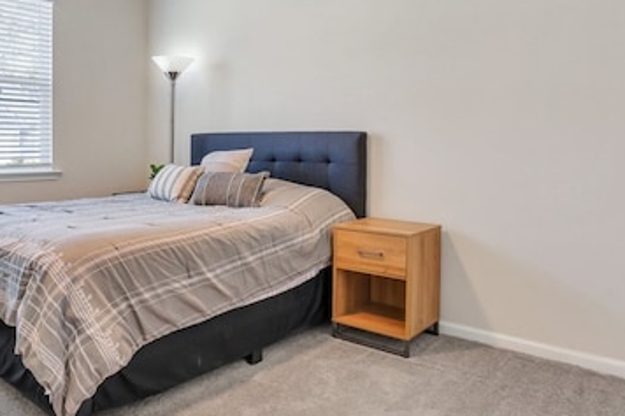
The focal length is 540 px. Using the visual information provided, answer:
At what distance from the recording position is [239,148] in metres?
4.03

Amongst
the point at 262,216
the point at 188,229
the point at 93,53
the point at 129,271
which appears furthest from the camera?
the point at 93,53

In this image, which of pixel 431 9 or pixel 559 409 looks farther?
pixel 431 9

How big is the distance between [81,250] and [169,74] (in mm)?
2656

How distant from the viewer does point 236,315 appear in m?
2.63

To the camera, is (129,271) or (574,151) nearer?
(129,271)

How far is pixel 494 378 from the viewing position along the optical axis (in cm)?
281

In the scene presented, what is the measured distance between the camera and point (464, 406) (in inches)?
98.3

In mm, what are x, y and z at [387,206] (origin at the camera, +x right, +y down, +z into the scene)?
(441, -23, 3520)

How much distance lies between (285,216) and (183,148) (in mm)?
1958

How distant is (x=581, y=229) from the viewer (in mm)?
2936

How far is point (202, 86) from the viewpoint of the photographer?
4400mm

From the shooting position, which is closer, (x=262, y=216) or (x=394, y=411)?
(x=394, y=411)

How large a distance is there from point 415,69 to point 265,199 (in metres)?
1.19

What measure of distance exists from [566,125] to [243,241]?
67.2 inches

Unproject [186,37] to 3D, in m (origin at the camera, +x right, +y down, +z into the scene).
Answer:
(-1.09, -1.48, 4.45)

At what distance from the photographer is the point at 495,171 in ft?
10.3

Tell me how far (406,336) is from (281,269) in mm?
725

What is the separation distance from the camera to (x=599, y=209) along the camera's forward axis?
9.48 feet

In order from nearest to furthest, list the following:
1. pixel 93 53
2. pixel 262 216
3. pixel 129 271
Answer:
pixel 129 271
pixel 262 216
pixel 93 53

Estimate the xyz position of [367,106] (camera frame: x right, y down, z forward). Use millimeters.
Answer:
(337, -662, 3521)

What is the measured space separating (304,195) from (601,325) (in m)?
1.60

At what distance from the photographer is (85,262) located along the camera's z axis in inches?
77.0
